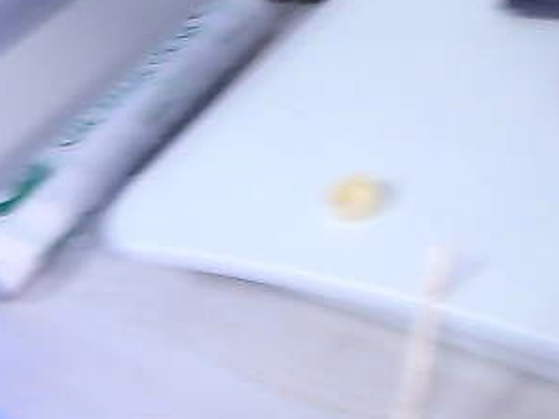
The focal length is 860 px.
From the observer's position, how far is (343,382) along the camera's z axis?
0.522 metres

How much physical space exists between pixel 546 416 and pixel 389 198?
16.2 centimetres

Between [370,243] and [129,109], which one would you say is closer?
[370,243]

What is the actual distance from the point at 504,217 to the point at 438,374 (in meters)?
0.097

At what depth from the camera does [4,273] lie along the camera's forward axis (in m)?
0.724

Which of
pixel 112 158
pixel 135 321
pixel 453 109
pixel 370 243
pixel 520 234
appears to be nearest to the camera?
pixel 520 234

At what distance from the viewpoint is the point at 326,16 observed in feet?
2.551

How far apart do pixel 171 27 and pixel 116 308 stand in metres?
0.396

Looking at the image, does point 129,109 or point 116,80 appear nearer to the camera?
point 129,109

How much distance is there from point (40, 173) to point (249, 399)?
0.313 m

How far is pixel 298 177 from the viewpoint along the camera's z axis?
23.51 inches

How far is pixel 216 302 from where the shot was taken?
633 millimetres

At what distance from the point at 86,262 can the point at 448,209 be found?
1.176ft

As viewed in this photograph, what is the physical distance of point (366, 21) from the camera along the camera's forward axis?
73.4 cm

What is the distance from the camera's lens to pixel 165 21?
3.149 ft

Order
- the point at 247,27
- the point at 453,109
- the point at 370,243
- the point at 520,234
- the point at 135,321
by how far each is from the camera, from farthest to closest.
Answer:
1. the point at 247,27
2. the point at 135,321
3. the point at 453,109
4. the point at 370,243
5. the point at 520,234

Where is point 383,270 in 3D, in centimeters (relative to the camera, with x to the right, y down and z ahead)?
(5.9, 3.4, 49.1)

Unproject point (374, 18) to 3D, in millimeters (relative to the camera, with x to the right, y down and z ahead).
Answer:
(82, -166, 733)

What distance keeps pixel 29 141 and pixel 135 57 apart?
14.5cm

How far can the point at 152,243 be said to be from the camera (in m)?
0.614

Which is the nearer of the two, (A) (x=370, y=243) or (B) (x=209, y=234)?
(A) (x=370, y=243)

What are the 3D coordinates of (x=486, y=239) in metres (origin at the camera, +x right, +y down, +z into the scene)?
(0.114, 0.017, 0.471)

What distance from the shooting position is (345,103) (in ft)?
2.116
